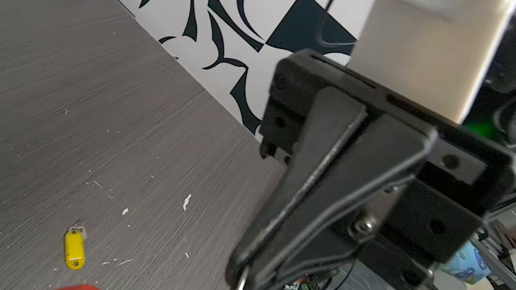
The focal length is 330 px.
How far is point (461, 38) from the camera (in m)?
0.113
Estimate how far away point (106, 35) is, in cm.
72.2
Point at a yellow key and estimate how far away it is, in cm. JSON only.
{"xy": [74, 248], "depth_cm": 42.1}
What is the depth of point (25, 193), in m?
0.435
